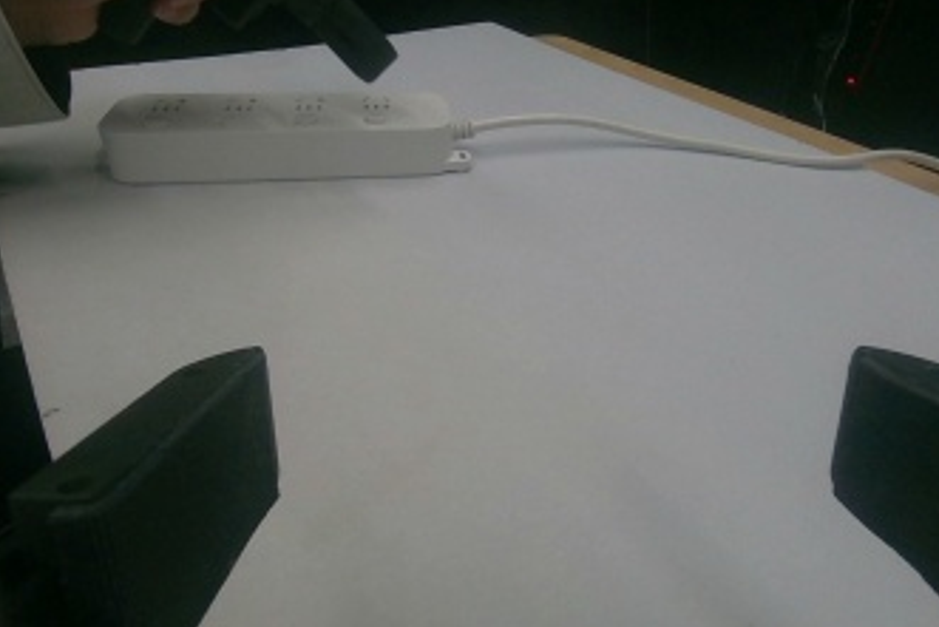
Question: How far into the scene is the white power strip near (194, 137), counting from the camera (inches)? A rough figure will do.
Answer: 14

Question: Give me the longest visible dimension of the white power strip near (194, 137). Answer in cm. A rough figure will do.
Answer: 20

